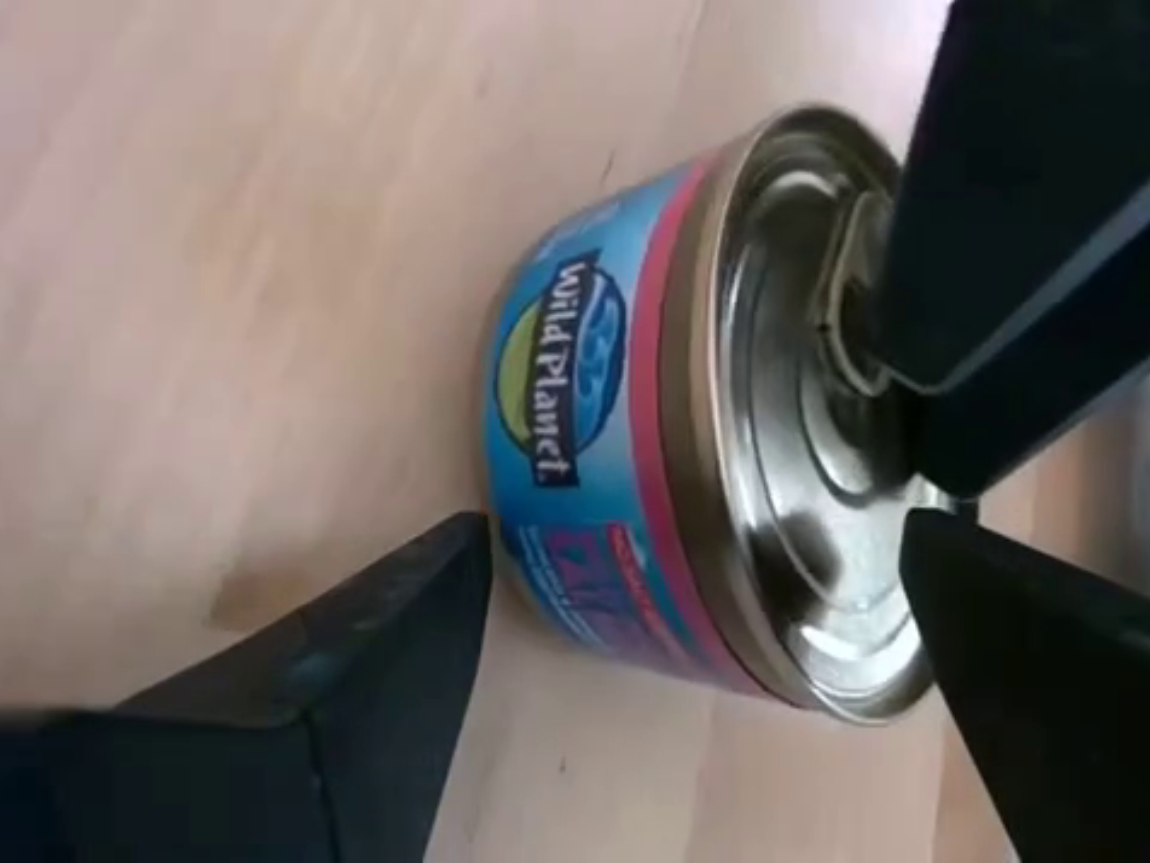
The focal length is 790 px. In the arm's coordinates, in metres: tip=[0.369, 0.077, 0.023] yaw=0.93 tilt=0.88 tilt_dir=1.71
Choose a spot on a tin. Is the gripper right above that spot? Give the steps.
Tin: at (677, 465)
Spot straight below the gripper: (688, 560)
Offset right in the picture: about -0.015 m
Offset up in the picture: about 0.010 m
Picture right, in the arm's axes = (cos(yaw), sin(yaw)) = (cos(0.93), sin(0.93)) = (0.598, 0.802)
Picture up, in the arm's axes = (-sin(yaw), cos(yaw)) = (-0.802, 0.598)
Move = offset right * picture right + offset up * picture up = -0.015 * (0.598, 0.802) + 0.010 * (-0.802, 0.598) = (-0.017, -0.006) m
Target = tip + move = (0.369, 0.077) + (-0.017, -0.006) = (0.352, 0.071) m
Length of the move = sqrt((-0.017)^2 + (-0.006)^2) = 0.018 m
Lined up (within 0.02 m)? 0.018 < 0.02, so yes
